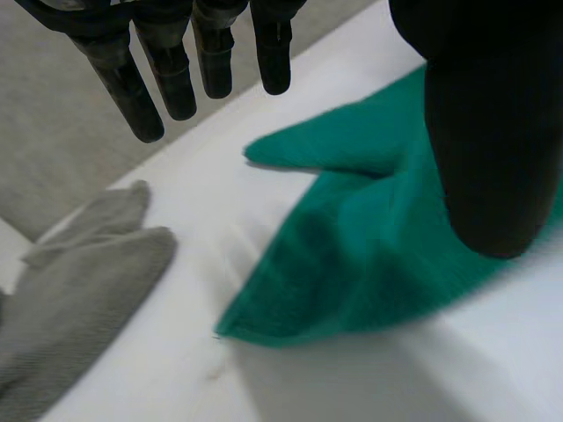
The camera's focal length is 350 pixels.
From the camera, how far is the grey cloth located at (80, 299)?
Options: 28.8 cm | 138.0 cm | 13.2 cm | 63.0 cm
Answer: 28.8 cm
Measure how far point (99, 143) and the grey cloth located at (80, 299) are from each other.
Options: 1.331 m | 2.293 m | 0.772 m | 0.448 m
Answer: 0.448 m
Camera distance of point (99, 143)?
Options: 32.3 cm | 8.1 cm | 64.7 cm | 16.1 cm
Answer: 64.7 cm
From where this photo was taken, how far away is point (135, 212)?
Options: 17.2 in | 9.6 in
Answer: 17.2 in
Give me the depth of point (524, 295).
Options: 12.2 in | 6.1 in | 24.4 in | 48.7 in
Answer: 6.1 in
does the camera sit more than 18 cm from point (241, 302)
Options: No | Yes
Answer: Yes
